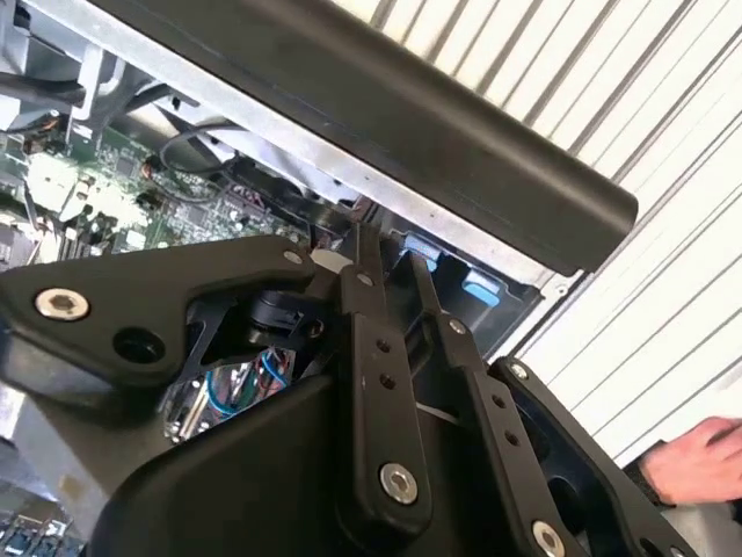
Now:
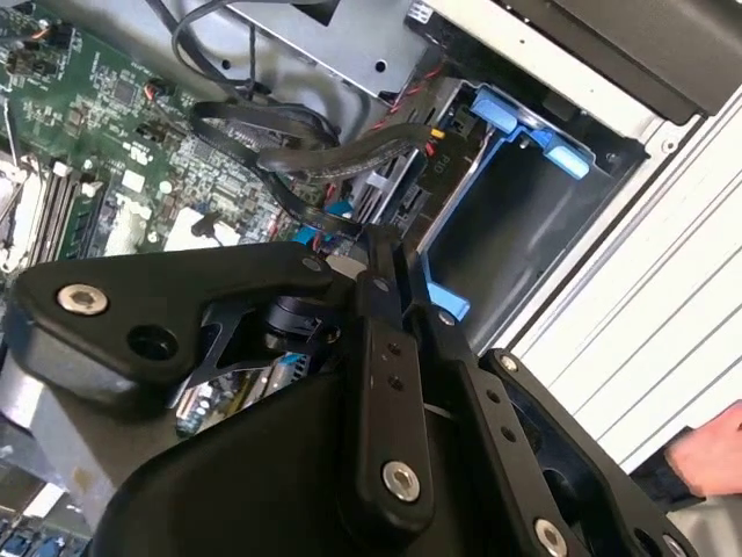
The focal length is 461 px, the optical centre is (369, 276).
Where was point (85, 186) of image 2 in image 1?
[93, 248]
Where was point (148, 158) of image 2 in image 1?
[148, 220]
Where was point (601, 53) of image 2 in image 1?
[497, 225]
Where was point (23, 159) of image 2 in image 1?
[39, 220]
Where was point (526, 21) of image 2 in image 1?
[435, 201]
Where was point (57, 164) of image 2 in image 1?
[68, 229]
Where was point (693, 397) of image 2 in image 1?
[651, 427]
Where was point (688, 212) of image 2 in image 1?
[641, 270]
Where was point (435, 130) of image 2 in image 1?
hidden
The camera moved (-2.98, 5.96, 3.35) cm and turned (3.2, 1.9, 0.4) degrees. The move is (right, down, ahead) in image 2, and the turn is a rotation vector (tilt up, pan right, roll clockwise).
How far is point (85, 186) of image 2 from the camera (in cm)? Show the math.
Same point in image 1: (93, 248)
Lens distortion: small
Corrected for the turn = (93, 248) rotated by (-3.2, -1.9, -0.4) degrees = (72, 275)
Shift in y = 275 − 186 = 89 px
Pixels from centre = 275 − 276 = -1 px
Depth = (focal length × move down − pixels from centre × move ahead) / shift = (461 × 5.96 − (-1) × 3.35) / 89 = (2747.56 − (-3.35)) / 89 = 2750.91 / 89 = 30.9 cm
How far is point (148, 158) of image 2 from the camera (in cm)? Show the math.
Same point in image 1: (148, 220)
Lens distortion: small
Corrected for the turn = (148, 220) rotated by (-3.2, -1.9, -0.4) degrees = (130, 247)
Shift in y = 247 − 158 = 89 px
Pixels from centre = 247 − 276 = -29 px
Depth = (focal length × move down − pixels from centre × move ahead) / shift = (461 × 5.96 − (-29) × 3.35) / 89 = (2747.56 − (-97.15)) / 89 = 2844.71 / 89 = 32.0 cm
